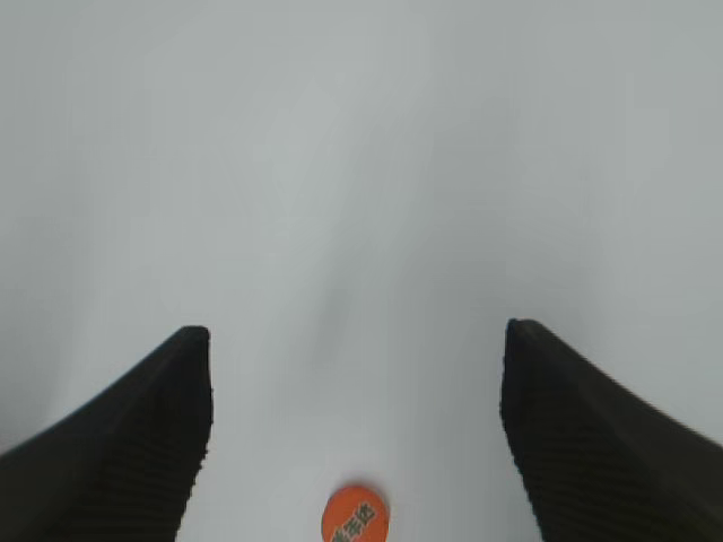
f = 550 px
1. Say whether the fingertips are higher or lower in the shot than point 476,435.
Higher.
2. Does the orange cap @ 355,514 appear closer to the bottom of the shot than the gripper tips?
Yes.
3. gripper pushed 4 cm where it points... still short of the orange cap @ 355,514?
Yes.
